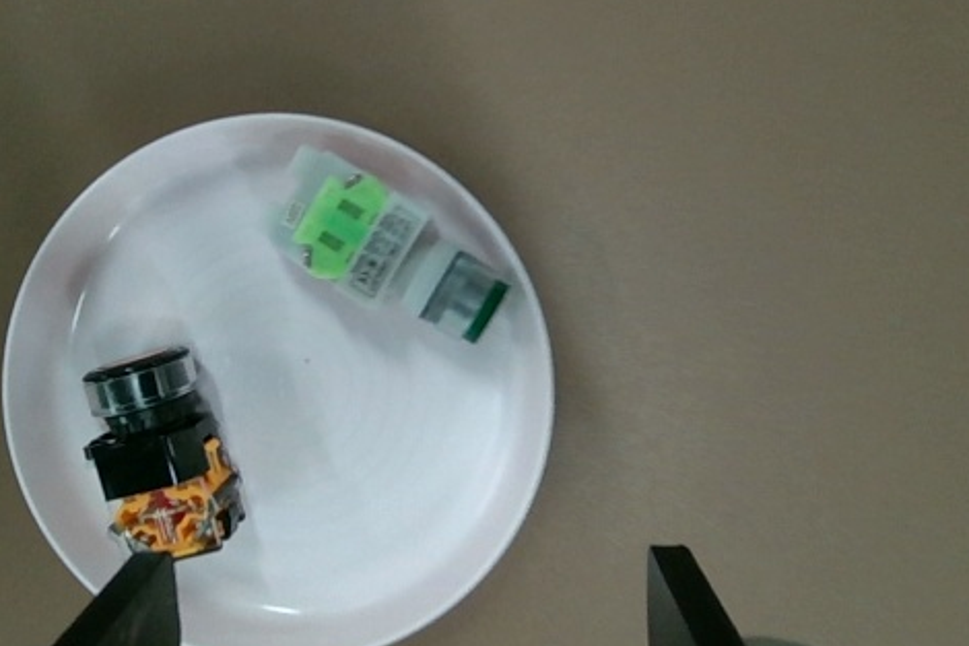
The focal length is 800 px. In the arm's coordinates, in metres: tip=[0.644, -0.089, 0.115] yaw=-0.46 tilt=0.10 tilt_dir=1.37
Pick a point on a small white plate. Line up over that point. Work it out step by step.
Small white plate: at (388, 442)
Spot straight below the gripper: (439, 437)
Error right in the picture ≈ -0.018 m
Error up in the picture ≈ -0.002 m
Picture right, in the arm's axes = (cos(yaw), sin(yaw)) = (cos(-0.46), sin(-0.46)) = (0.896, -0.444)
Picture up, in the arm's axes = (-sin(yaw), cos(yaw)) = (0.444, 0.896)
Move = error right · picture right + error up · picture up = -0.018 · (0.896, -0.444) + (-0.002) · (0.444, 0.896) = (-0.017, 0.006) m
New position = tip + move = (0.644, -0.089) + (-0.017, 0.006) = (0.627, -0.083) m
Length of the move = √((-0.017)² + 0.006²) = 0.018 m
Already lined up (within 0.02 m)? 0.018 < 0.02, so yes
